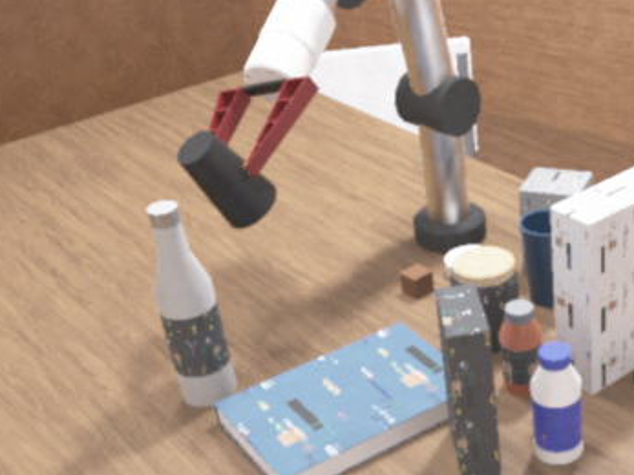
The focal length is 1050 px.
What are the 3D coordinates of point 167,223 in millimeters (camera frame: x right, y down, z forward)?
(-148, -12, 1106)

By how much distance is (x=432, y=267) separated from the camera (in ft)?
4.559

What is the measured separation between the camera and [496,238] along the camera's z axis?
143.5cm

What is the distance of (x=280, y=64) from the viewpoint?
1.216m

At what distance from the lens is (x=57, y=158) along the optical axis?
6.246ft

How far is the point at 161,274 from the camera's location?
3.712 ft

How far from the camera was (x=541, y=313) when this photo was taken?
1252 mm

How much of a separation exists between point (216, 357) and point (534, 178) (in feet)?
1.478

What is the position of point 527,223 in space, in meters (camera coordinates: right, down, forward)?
(0.252, -0.018, 1.256)

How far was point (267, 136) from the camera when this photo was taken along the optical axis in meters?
1.163

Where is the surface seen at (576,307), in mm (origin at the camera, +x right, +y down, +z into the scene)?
(266, 71, 1064)

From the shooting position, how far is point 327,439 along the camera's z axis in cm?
106.4

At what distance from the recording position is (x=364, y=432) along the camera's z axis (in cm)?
106.4
